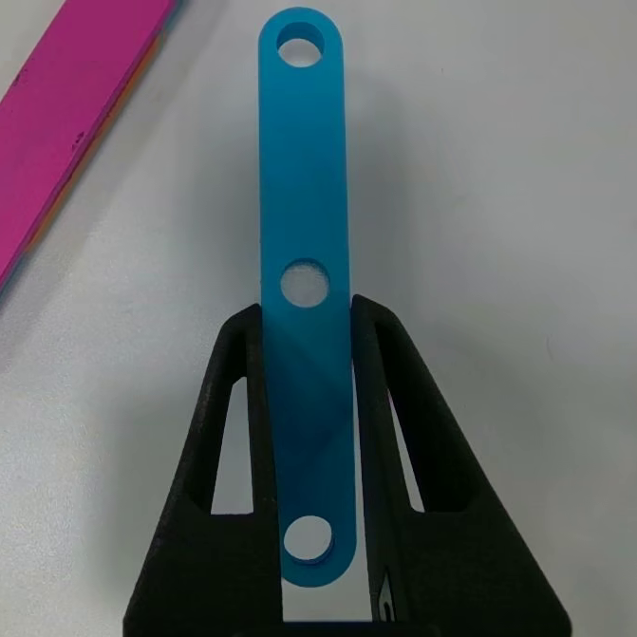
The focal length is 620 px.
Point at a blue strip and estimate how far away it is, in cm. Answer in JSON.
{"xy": [303, 171], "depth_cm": 12.9}
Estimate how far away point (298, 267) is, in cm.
13.1
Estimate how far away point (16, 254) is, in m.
0.13
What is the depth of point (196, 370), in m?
0.14
